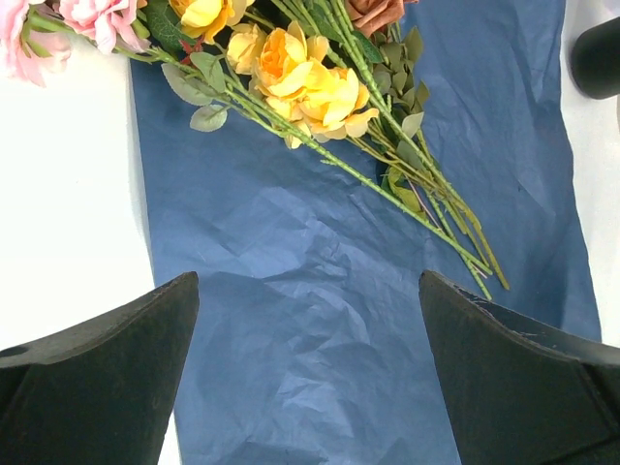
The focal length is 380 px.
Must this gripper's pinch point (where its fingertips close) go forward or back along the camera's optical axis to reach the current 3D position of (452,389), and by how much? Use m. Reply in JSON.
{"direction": "back", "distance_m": 0.034}

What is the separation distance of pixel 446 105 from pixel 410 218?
13.5cm

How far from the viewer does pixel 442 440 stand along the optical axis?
0.39 meters

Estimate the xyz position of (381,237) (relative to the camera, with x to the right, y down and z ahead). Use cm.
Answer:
(6.5, 0.3, 36.5)

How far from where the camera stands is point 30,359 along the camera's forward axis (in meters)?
0.07

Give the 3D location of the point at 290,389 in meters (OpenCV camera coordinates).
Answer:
(-0.019, 0.129, 0.314)

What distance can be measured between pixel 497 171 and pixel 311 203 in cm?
25.2

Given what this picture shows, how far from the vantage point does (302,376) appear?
320 millimetres

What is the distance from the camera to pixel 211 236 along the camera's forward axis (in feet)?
0.95

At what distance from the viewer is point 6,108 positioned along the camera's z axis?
0.24 meters

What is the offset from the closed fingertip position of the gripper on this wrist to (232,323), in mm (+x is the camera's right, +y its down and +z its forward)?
(-62, 52, 149)

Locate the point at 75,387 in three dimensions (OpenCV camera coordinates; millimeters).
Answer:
(-46, 29, 72)

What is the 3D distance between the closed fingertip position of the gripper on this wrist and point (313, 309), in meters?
0.18

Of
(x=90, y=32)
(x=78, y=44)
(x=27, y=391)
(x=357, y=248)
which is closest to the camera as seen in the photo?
(x=27, y=391)

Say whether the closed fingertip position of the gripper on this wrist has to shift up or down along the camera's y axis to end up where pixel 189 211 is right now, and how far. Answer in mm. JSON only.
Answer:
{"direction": "up", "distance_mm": 35}

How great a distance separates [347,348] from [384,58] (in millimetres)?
258

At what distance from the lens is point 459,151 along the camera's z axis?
41.8cm

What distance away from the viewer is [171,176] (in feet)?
0.91

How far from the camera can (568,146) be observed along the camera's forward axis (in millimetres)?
502

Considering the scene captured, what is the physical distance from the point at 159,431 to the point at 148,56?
0.817 feet

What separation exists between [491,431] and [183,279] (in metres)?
0.10

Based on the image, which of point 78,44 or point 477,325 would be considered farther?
point 78,44

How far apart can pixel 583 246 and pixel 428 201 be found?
275mm

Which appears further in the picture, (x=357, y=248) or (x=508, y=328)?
(x=357, y=248)

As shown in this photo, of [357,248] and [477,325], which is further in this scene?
[357,248]

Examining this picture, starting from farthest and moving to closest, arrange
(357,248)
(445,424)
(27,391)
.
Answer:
(445,424), (357,248), (27,391)

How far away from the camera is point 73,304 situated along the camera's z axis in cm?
25.5
